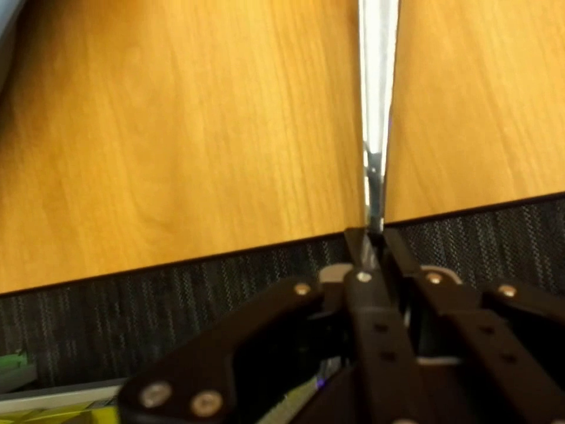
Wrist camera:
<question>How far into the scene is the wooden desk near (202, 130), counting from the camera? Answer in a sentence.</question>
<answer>The wooden desk near (202, 130) sits about 7.6 in away.</answer>
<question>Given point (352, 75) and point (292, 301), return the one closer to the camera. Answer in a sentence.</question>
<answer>That's point (292, 301).</answer>
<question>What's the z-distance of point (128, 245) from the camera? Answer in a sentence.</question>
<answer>That's 7.9 in.</answer>
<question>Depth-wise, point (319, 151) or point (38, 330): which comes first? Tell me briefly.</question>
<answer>Going with point (319, 151).</answer>
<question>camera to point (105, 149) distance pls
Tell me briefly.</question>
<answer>8.1 in or so.</answer>
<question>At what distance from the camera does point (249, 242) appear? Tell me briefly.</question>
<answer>Roughly 7.3 in.</answer>
